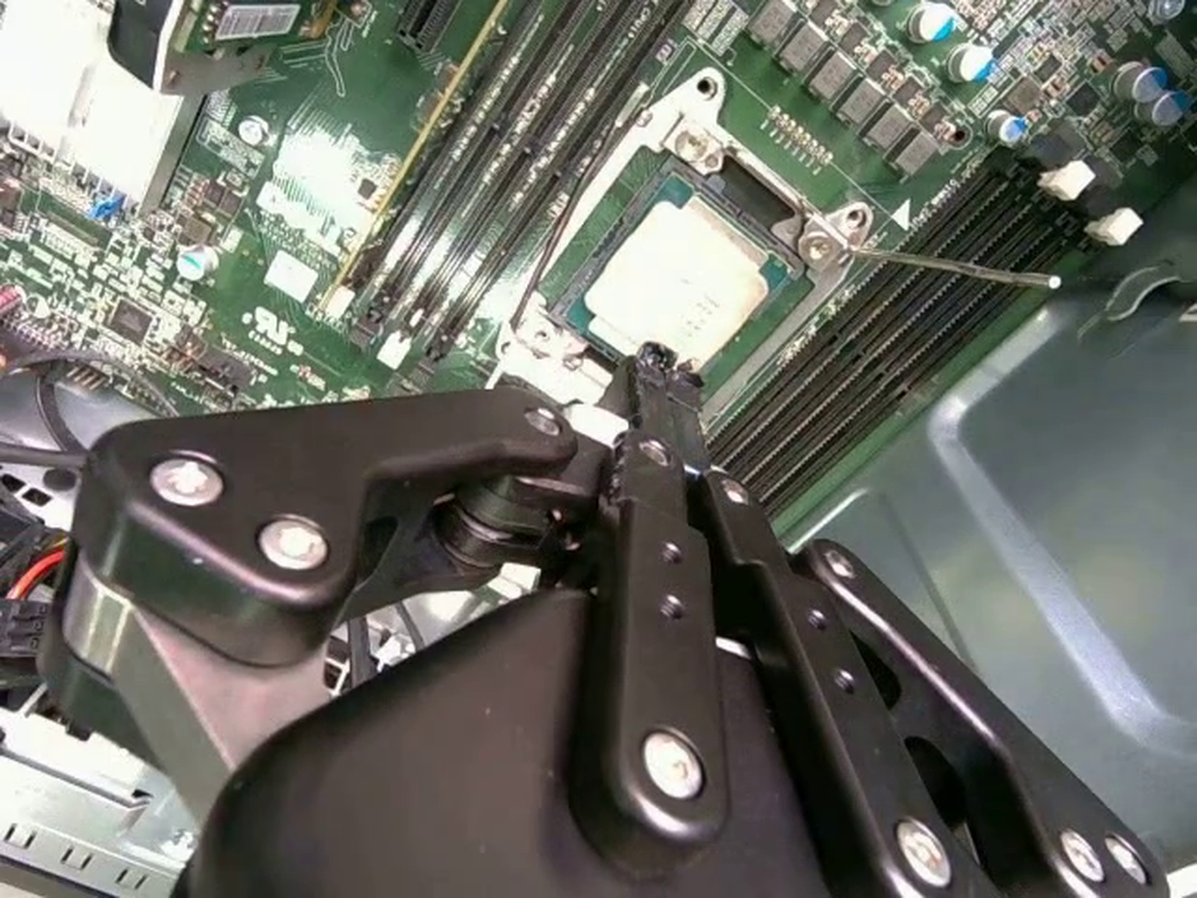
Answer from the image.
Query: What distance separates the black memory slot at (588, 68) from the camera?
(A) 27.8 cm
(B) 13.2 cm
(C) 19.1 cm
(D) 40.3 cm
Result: (C) 19.1 cm
